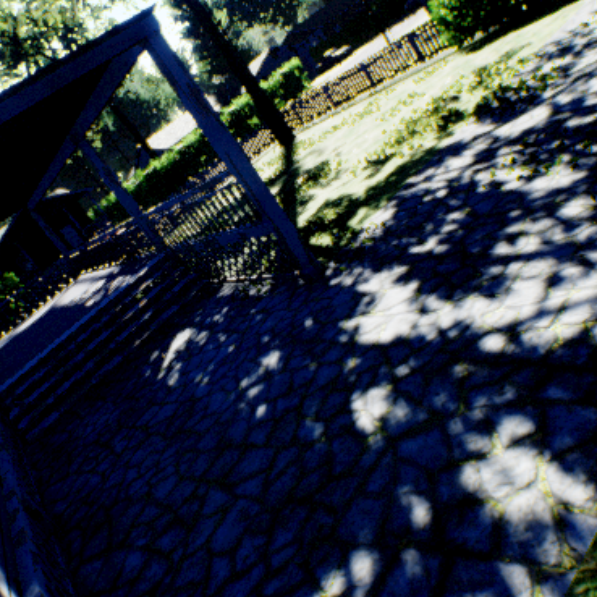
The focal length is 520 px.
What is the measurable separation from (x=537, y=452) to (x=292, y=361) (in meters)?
3.19

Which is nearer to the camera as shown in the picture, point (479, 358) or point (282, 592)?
point (282, 592)

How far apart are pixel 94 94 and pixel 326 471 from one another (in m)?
7.88

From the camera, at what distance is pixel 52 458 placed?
8.16 meters

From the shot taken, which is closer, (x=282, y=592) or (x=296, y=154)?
(x=282, y=592)

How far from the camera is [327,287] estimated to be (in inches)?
297

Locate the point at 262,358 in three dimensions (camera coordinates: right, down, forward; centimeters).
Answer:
(-50, 76, 683)

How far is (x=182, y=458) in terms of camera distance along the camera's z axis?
5.88m

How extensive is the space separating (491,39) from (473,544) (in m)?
16.1

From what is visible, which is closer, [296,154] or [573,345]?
[573,345]

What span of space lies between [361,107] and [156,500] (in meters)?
17.5

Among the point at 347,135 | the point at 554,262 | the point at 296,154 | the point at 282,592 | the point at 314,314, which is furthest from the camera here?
the point at 296,154

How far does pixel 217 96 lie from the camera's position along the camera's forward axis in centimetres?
6269

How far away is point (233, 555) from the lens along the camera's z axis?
4.21m

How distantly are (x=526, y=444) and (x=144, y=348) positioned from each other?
804 cm

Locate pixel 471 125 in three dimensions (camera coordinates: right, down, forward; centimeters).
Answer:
(312, -323, 991)

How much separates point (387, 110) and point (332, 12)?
63069 millimetres

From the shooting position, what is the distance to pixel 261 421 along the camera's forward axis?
5.60m

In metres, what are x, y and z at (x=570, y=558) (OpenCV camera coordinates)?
(1.35, 1.31, 2.94)

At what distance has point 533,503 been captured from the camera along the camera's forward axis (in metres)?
3.29

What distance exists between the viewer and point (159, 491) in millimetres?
5585

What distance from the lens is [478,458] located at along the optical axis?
3.75 metres

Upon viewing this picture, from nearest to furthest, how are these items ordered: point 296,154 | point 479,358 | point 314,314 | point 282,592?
point 282,592
point 479,358
point 314,314
point 296,154
